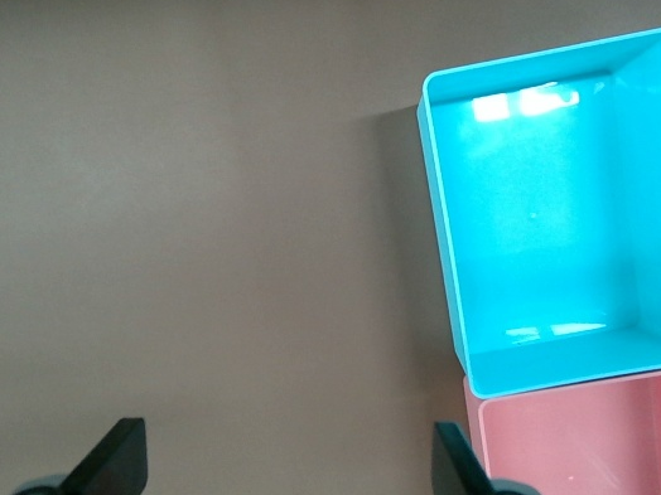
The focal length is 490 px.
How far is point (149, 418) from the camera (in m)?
0.61
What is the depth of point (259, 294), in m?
0.59
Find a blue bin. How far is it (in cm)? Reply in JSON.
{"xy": [559, 151], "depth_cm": 56.3}
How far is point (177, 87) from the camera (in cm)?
56.4
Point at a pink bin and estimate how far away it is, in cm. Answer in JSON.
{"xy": [635, 442], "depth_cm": 59.6}
